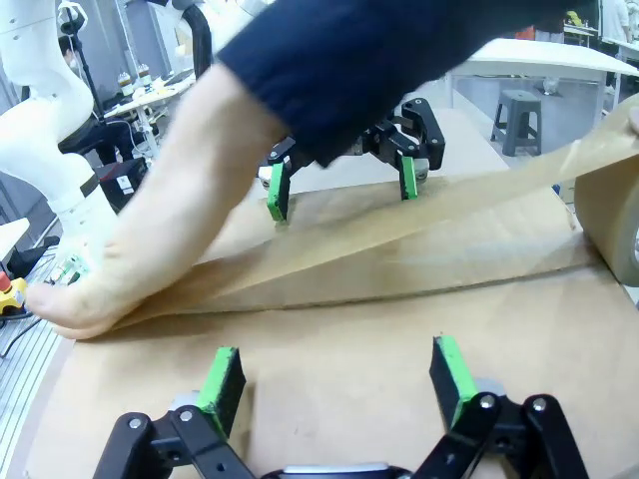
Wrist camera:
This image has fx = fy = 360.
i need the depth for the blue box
Not in view.
